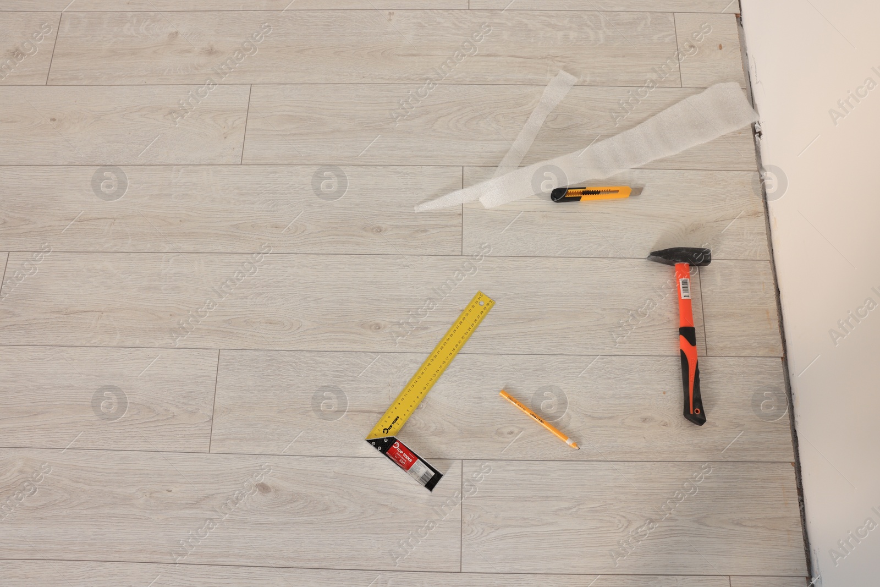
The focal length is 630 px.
Input: Give an estimate of the overall length of the hammer @ (686, 324).
[1] 0.654 m
[2] 0.232 m
[3] 0.328 m
[4] 0.463 m
Output: 3
Input: From end to end, how long is the white foam underlay strip @ (621, 148)?
[1] 0.340 m
[2] 0.705 m
Output: 2
Input: Jaw opening for the yellow pencil @ (539, 420)? Report lengths in m.
Output: 0.009 m
Input: What is the direct line distance between the ruler @ (421, 390) and the yellow pencil @ (539, 420)?
[1] 0.221 m
[2] 0.322 m
Output: 1
Input: Quick check: how far is the hammer @ (686, 324) from the white foam underlay strip @ (621, 148)?
[1] 0.380 m
[2] 0.201 m
Output: 1
Input: Give me the depth of the yellow pencil @ (539, 420).
[1] 1.133 m
[2] 0.534 m
Output: 1
